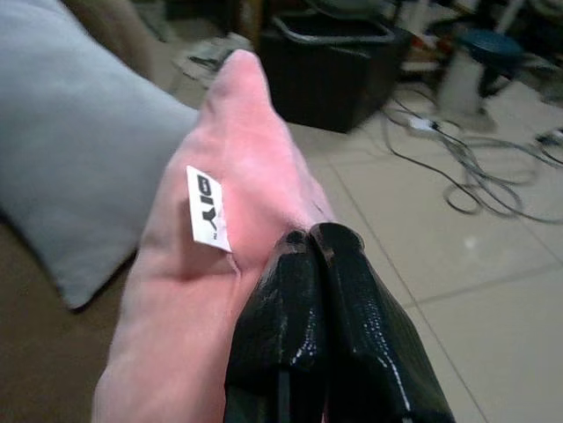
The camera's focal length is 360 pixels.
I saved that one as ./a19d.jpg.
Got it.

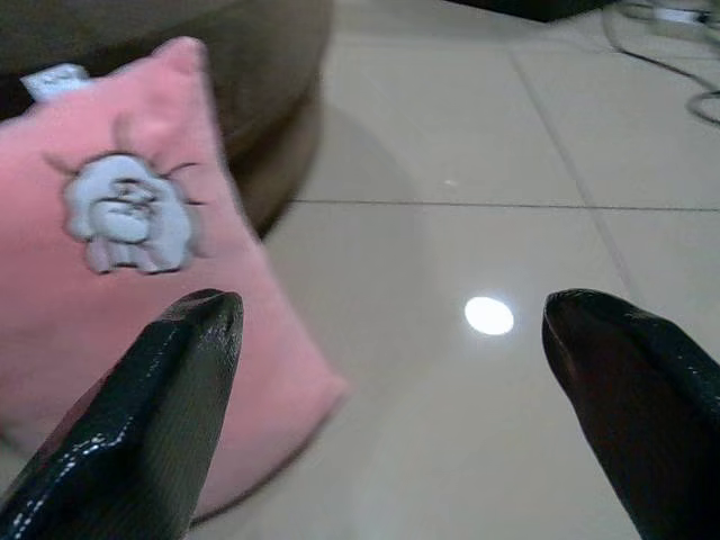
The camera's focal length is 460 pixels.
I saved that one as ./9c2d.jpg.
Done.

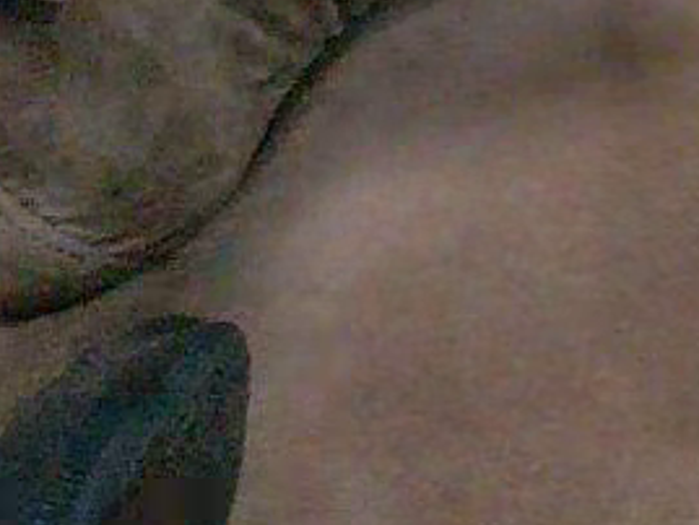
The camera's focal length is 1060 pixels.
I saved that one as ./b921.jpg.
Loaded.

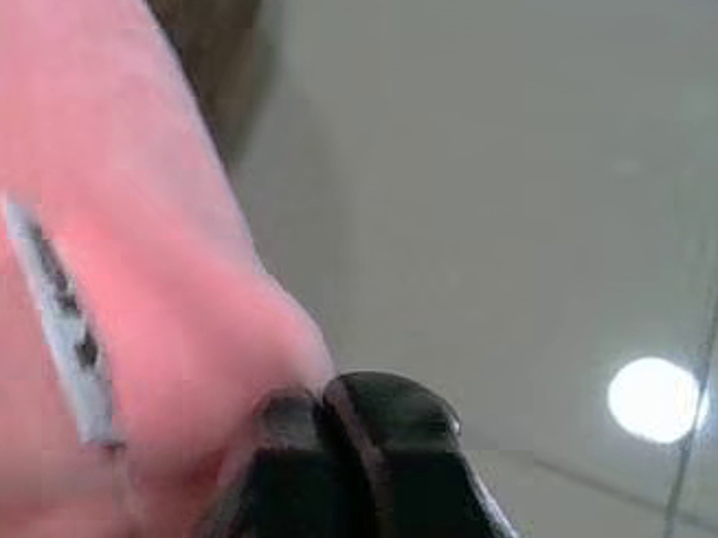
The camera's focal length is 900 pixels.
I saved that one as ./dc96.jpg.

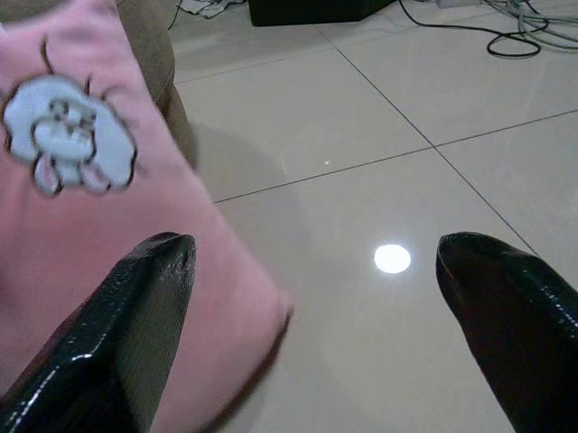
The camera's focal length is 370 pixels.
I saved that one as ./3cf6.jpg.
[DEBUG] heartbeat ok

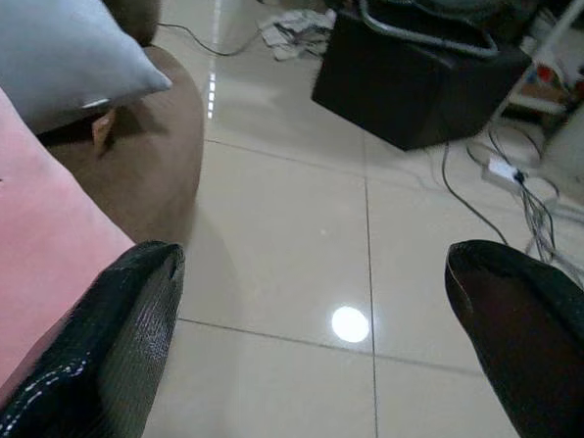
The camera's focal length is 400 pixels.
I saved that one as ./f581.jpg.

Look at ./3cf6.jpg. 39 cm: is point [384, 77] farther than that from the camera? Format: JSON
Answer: {"estimate": true}
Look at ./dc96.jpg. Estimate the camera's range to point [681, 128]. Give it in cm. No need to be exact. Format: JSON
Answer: {"estimate_cm": 93}
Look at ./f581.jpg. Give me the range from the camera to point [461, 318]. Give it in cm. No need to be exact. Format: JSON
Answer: {"estimate_cm": 10}
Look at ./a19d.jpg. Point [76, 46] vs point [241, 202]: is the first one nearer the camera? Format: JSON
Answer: {"estimate": false}
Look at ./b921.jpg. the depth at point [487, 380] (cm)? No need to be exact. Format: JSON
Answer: {"estimate_cm": 38}
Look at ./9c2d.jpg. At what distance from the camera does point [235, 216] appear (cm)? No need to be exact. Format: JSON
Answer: {"estimate_cm": 37}
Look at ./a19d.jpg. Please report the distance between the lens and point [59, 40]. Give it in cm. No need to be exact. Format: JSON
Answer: {"estimate_cm": 40}
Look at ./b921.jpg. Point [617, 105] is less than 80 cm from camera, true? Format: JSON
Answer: {"estimate": true}
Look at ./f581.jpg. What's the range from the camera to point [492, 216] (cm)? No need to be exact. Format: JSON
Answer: {"estimate_cm": 124}
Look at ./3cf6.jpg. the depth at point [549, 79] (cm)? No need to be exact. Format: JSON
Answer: {"estimate_cm": 84}
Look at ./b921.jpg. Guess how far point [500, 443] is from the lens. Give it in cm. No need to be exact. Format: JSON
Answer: {"estimate_cm": 36}
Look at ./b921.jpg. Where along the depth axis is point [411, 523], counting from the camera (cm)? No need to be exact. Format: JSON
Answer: {"estimate_cm": 36}
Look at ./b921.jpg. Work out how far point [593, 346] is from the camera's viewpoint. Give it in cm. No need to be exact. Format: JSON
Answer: {"estimate_cm": 37}
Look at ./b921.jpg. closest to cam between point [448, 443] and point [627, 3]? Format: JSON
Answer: {"estimate": "point [448, 443]"}
